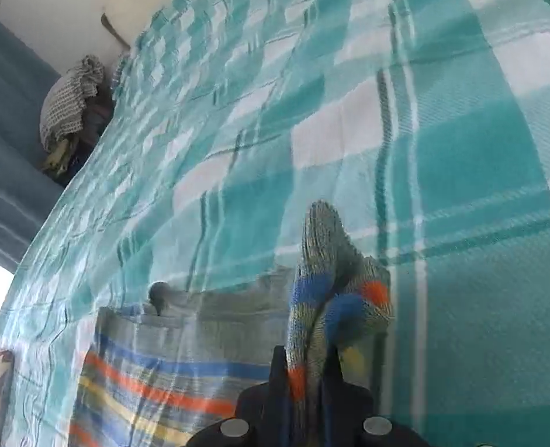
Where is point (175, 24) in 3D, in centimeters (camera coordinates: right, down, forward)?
(-38.7, -76.2, 118.4)

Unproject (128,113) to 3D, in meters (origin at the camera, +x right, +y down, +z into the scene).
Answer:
(-0.572, -0.436, 1.276)

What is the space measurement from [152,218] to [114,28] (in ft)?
5.650

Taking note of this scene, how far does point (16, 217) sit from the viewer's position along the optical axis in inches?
65.94

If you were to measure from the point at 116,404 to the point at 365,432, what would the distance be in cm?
27.8

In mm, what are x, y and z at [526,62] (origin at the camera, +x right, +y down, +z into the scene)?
(160, -112, 177)

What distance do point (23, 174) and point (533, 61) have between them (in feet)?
7.419

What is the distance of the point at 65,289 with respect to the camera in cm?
56.0

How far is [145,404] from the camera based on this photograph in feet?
0.781

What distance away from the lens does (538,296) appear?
0.369 feet

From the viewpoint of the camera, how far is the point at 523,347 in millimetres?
107

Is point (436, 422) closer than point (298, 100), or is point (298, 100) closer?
point (436, 422)

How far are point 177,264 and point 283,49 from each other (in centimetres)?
41.0

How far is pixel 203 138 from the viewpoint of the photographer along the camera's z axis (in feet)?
1.605

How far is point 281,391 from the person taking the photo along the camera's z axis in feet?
0.300

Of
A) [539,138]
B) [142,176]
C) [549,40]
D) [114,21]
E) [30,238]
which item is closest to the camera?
[539,138]

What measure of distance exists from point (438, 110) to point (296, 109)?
160mm

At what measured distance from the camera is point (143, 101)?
1.161 m

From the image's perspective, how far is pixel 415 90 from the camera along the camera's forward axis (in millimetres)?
233

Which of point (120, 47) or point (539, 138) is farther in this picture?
point (120, 47)

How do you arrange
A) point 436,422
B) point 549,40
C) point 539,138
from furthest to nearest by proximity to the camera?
point 549,40
point 539,138
point 436,422

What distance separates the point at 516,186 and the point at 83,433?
0.407 metres

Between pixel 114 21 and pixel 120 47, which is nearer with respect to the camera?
pixel 114 21
